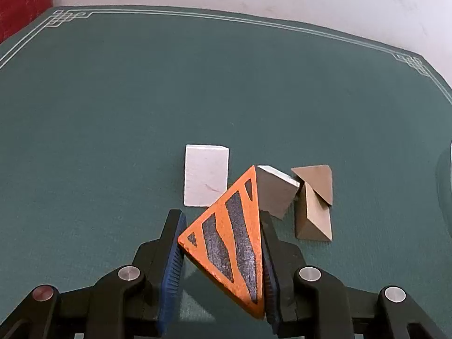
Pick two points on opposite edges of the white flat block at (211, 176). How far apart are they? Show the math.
Physical size ≈ 3.0 cm
Endpoints: (184, 175), (227, 177)
Size in pixels = √((227 − 184)² + (177 − 175)²) = 43 px
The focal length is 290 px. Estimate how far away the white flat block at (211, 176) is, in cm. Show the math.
Distance from the camera = focal length × physical size / size in pixels = 290 × 3.0 / 43 = 20.2 cm
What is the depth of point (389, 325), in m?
0.050
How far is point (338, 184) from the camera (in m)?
0.222
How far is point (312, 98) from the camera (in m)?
0.308
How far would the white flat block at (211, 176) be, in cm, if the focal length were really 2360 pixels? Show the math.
Distance from the camera = focal length × physical size / size in pixels = 2360 × 3.0 / 43 = 164.7 cm
